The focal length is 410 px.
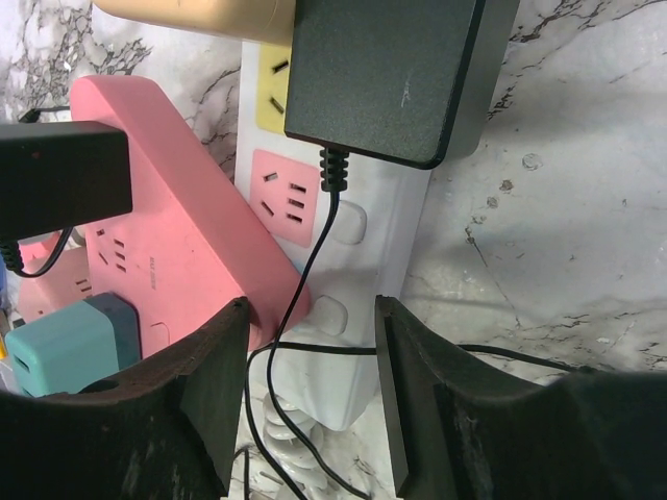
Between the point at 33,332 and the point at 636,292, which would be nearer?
the point at 636,292

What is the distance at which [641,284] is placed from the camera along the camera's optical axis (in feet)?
0.44

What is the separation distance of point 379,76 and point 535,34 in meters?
0.07

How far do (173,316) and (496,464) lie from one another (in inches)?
6.26

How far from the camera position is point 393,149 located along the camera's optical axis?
0.307 ft

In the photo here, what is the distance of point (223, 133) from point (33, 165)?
0.10 metres

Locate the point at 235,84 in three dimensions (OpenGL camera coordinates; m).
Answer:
(-0.050, 0.083, -0.200)

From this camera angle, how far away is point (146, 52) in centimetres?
22.7

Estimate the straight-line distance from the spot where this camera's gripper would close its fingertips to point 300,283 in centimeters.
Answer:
1.9

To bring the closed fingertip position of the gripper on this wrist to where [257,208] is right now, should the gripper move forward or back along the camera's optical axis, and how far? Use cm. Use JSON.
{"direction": "forward", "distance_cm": 2.6}

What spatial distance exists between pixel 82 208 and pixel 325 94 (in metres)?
0.11

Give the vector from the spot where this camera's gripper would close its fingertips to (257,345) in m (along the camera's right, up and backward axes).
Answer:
(-0.024, -0.016, -0.008)

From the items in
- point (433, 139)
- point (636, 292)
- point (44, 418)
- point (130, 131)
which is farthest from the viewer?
point (130, 131)

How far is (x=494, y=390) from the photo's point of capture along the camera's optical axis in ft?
0.22

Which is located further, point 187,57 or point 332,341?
point 187,57

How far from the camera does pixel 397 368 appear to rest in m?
0.10

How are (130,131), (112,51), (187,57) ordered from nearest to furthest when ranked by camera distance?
(130,131) → (187,57) → (112,51)

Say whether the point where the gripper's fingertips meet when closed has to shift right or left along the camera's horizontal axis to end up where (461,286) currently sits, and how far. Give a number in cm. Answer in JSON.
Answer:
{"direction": "right", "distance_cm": 5.7}

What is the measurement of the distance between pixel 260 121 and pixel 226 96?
0.191ft

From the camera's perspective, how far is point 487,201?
153 mm

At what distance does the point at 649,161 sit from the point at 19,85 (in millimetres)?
406

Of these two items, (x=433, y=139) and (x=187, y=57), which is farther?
(x=187, y=57)

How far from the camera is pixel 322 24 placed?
9.4 centimetres

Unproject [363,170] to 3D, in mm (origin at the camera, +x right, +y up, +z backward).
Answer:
(9, 29, -142)

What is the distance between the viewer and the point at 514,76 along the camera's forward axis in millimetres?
136

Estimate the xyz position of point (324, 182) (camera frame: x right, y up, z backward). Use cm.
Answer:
(-0.4, 2.1, -12.2)

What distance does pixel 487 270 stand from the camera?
0.525ft
